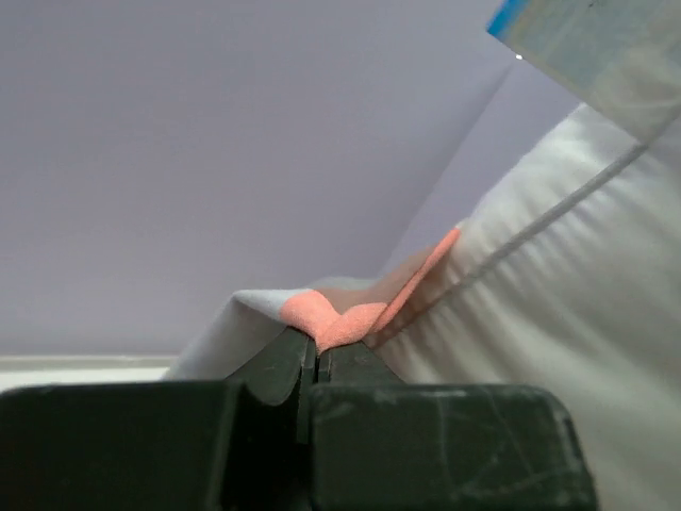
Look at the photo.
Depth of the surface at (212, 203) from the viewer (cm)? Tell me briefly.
Approximately 73.0cm.

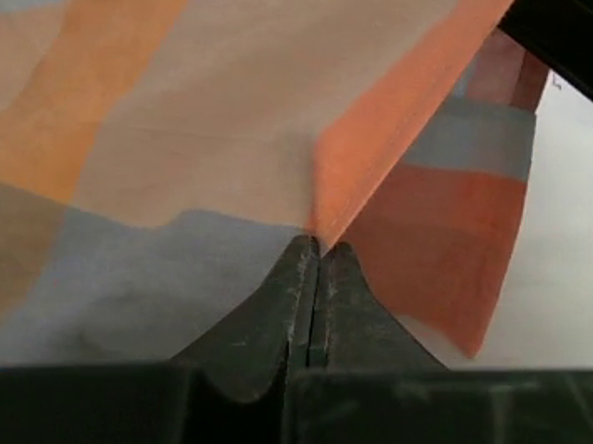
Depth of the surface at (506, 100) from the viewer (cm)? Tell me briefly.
Approximately 23.9cm.

